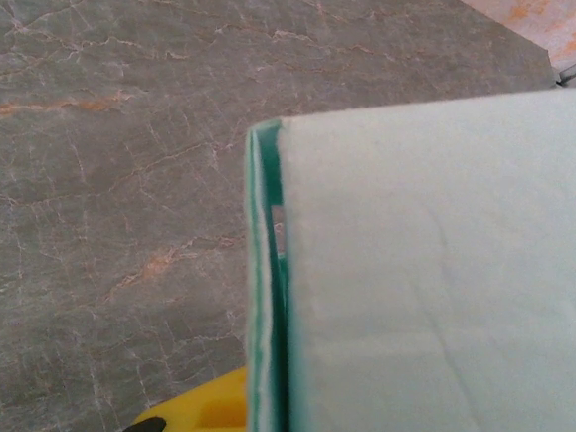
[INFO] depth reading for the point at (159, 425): 0.061m.
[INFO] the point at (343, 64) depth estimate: 0.345m.
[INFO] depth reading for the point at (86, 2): 0.240m.
